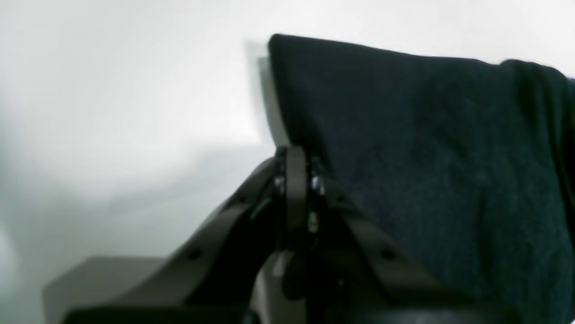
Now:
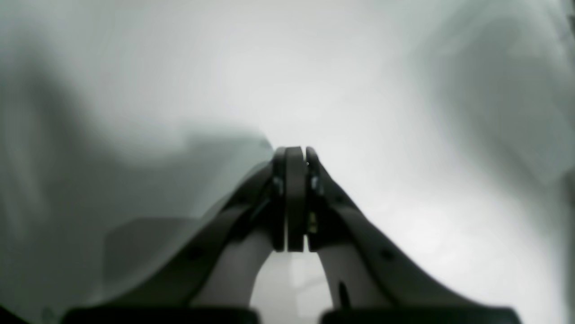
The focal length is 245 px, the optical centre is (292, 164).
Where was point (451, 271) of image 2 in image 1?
out of view
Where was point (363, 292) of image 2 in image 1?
on the gripper
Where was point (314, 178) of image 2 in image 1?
on the gripper
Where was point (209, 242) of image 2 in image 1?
on the gripper
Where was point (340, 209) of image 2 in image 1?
on the gripper
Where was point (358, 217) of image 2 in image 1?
on the gripper
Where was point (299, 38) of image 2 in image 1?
out of view
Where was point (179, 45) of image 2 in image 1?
out of view
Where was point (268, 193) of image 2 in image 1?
on the gripper
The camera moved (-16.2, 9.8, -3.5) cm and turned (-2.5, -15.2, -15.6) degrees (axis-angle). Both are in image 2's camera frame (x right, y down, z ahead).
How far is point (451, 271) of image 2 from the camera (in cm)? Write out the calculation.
Match in image 1: out of view, so can't triangulate
Depth ≈ 16.0 cm
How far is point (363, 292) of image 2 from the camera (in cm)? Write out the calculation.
Match in image 1: it moves with the camera, so can't triangulate
Depth ≈ 6.1 cm
